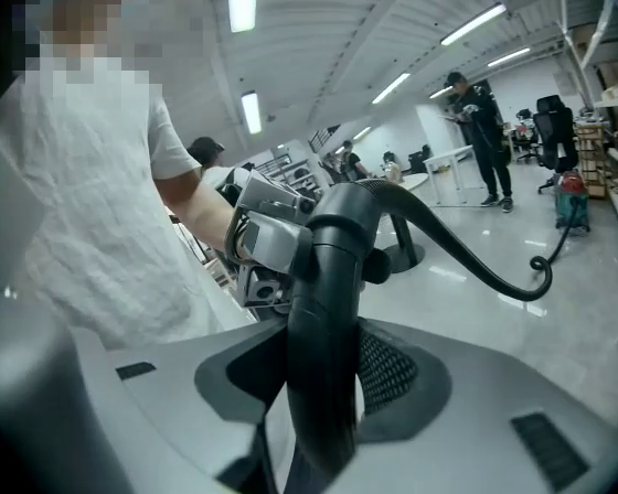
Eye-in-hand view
Taking the point at [305, 109] as the reference, how far behind it is the point at [427, 146] in depth?
=> 0.92 m
I need to know which of the point at [328, 115] and the point at [311, 333] is farther from the camera.
=> The point at [328, 115]
Can you measure the point at [329, 94] to the point at [427, 146]?
=> 3.75 m
Between the point at [305, 109] and the point at [415, 101], how far is it?
=> 3.73 m
